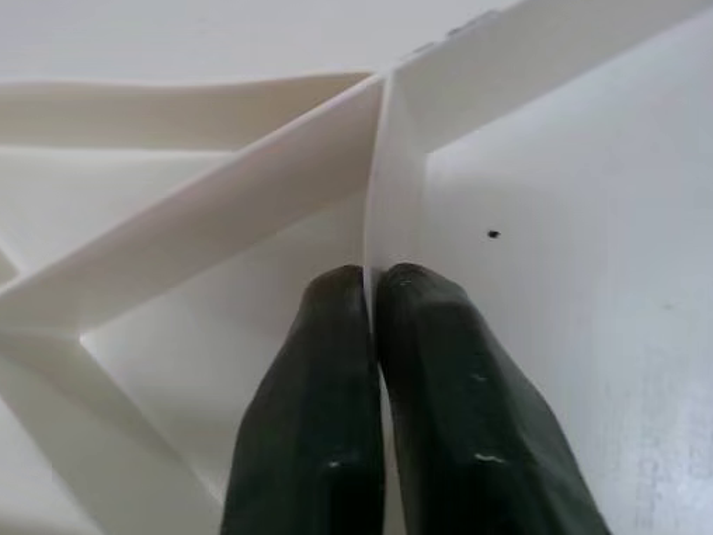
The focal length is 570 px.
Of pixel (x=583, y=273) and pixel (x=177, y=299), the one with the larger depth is pixel (x=177, y=299).
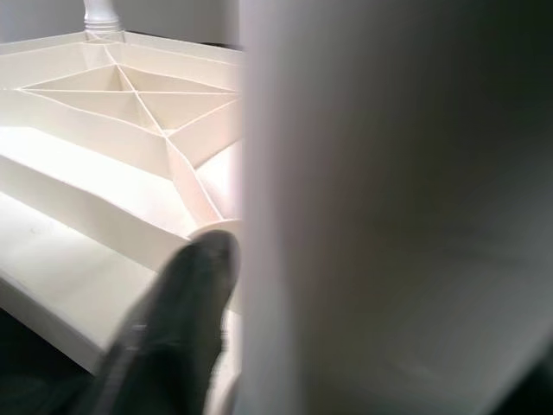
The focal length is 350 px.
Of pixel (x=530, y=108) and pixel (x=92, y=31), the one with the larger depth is pixel (x=92, y=31).
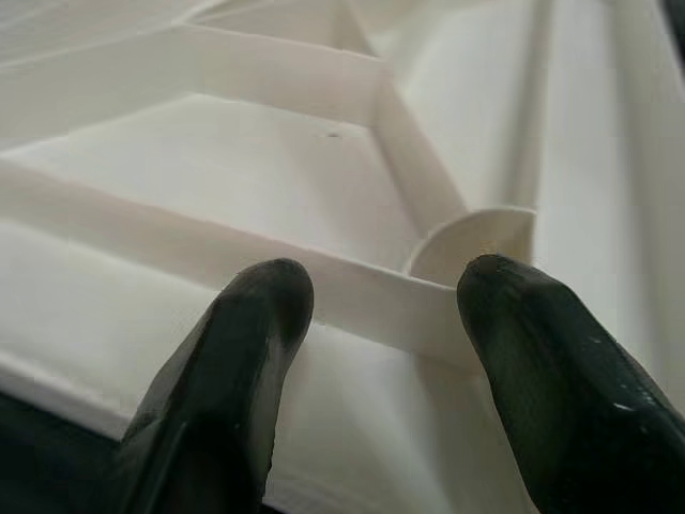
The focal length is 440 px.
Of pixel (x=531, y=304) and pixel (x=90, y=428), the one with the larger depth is pixel (x=90, y=428).
